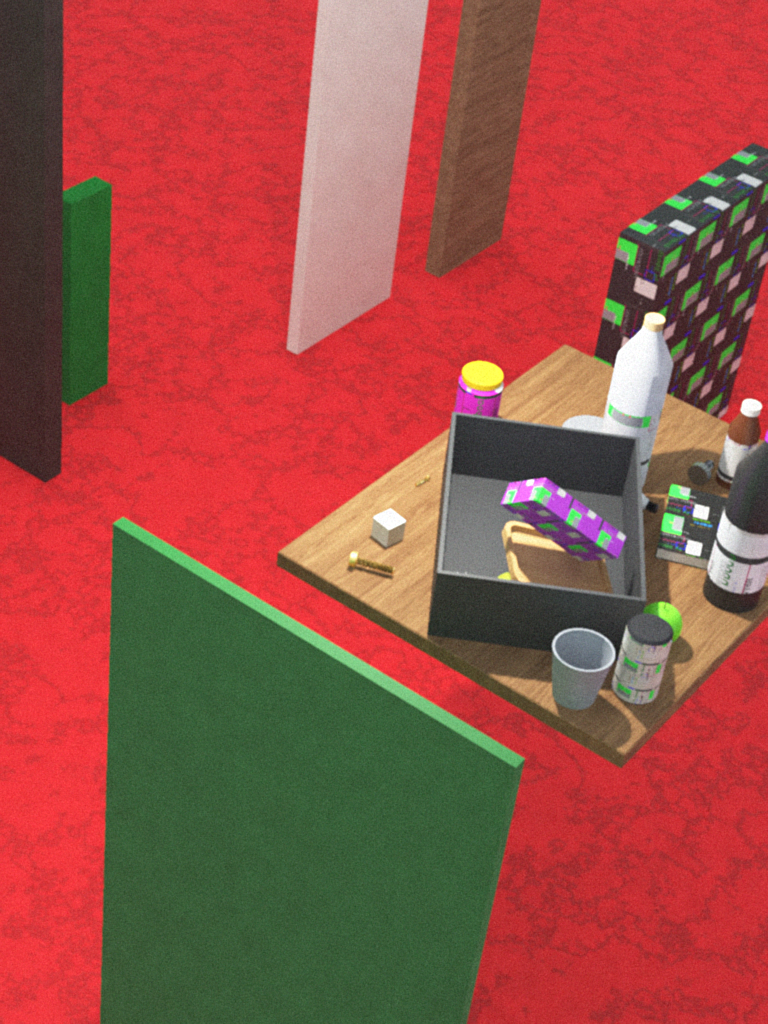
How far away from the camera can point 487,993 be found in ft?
11.22

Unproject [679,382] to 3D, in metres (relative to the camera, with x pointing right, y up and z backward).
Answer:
(0.705, 0.309, -4.545)

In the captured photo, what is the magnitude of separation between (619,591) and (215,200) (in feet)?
9.65

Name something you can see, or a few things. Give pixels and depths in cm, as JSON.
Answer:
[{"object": "bolt", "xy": [369, 563], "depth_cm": 287.0}, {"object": "jar", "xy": [479, 390], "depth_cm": 309.4}]

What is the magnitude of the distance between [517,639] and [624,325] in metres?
1.63

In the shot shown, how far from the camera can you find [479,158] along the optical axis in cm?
518.9

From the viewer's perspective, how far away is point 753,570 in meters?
2.84

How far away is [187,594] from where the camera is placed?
8.103ft

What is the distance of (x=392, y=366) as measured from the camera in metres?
4.96

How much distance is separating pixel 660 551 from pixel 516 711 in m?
1.10

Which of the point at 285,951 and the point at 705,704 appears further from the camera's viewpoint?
the point at 705,704

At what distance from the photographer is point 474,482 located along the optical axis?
307.7cm

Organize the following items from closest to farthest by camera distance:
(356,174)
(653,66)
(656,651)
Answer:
(656,651) → (356,174) → (653,66)

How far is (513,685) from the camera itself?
2718mm

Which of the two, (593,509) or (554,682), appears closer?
(554,682)

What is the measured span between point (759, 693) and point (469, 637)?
1526mm

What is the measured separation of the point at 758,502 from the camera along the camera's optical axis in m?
2.77

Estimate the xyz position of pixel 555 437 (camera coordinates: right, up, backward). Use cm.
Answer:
(27.3, 11.8, -302.8)
